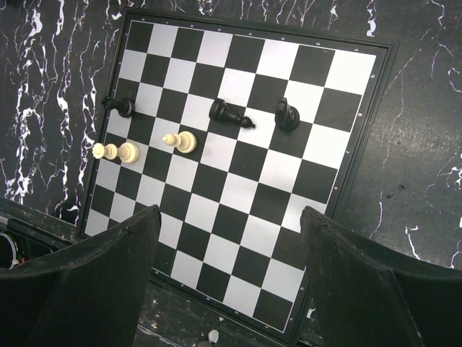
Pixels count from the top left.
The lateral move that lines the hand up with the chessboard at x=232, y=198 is 0.2 cm to the right.
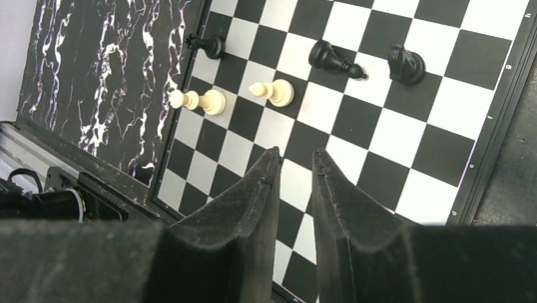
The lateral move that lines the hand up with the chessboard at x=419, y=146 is 9.0 cm to the right.
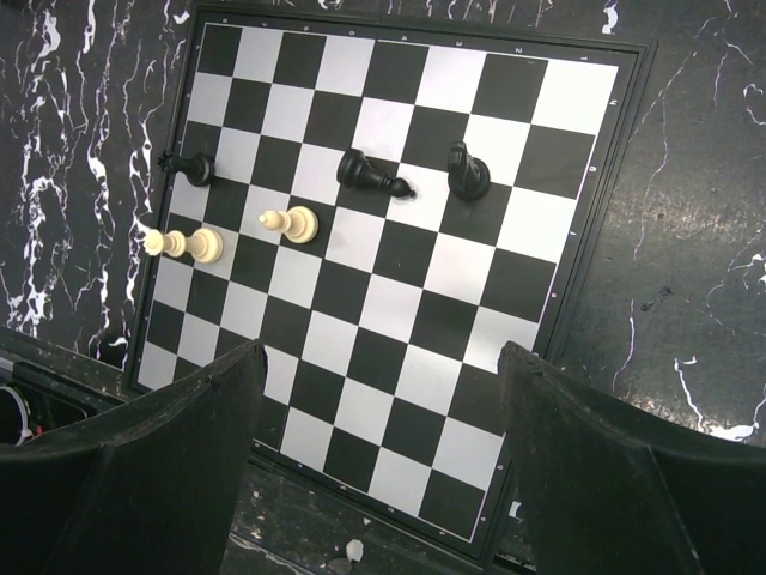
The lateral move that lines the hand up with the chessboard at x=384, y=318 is 0.2 cm to the right.
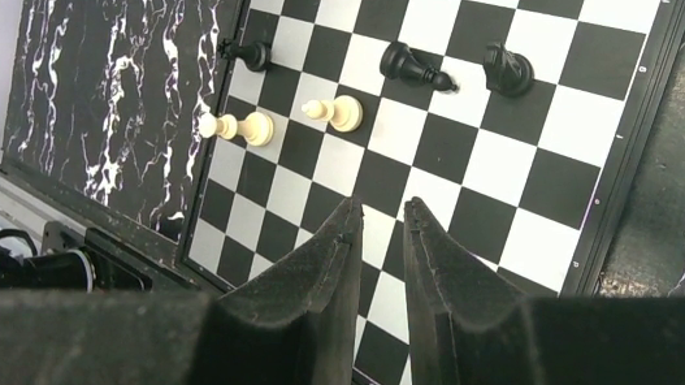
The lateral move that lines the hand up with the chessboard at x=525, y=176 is 7.9 cm to the right.
